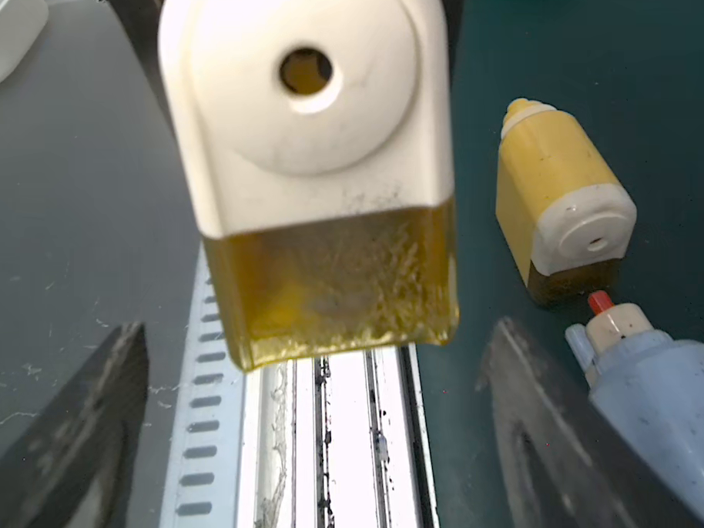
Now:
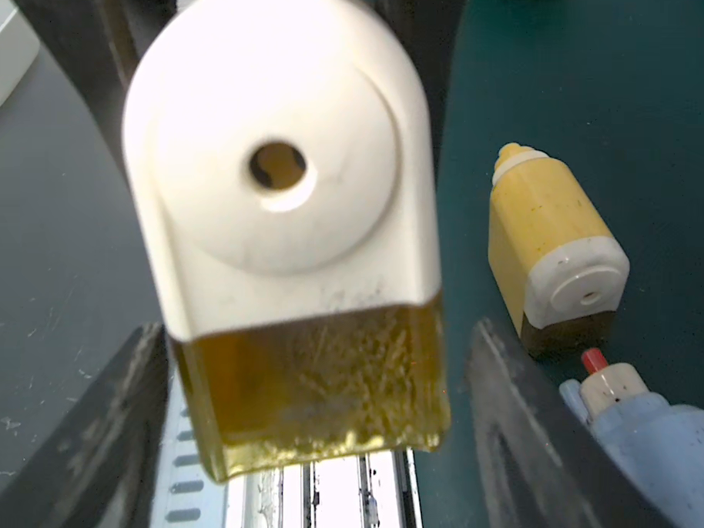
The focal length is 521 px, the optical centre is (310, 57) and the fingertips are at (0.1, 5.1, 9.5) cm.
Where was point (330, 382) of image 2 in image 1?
[346, 287]
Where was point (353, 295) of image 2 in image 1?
[373, 198]
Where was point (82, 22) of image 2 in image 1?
out of view
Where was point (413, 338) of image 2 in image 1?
[425, 246]
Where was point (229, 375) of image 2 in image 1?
[255, 273]
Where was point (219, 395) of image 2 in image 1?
[246, 291]
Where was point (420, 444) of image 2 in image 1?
[430, 338]
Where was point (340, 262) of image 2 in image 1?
[362, 165]
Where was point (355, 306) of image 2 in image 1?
[374, 209]
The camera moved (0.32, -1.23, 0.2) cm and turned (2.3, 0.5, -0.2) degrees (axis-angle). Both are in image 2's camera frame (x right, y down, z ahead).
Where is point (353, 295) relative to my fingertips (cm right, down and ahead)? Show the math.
Match in image 1: (373, 198)
Lens distortion: small, but non-square pixels can throw off triangulation
Depth ≈ 8.0 cm
Right of the camera ≈ 0.7 cm
Down from the camera ≈ 3.4 cm
From the fingertips = (right, down, depth) - fingertips = (0.7, 3.4, 8.0) - (0.1, 5.1, 9.5) = (0.6, -1.7, -1.5) cm
Would closing now pinch that exact spot? no
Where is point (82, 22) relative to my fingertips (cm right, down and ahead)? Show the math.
Match in image 1: out of view, so can't triangulate
Depth ≈ 8.4 cm
Right of the camera = (x - centre x) · depth / focal length = (82 - 310) · 8.4 / 521 = -3.7 cm
Down from the camera = (y - centre y) · depth / focal length = (22 - 57) · 8.4 / 521 = -0.6 cm
From the fingertips = (right, down, depth) - fingertips = (-3.7, -0.6, 8.4) - (0.1, 5.1, 9.5) = (-3.8, -5.7, -1.1) cm
Would closing now pinch that exact spot? no
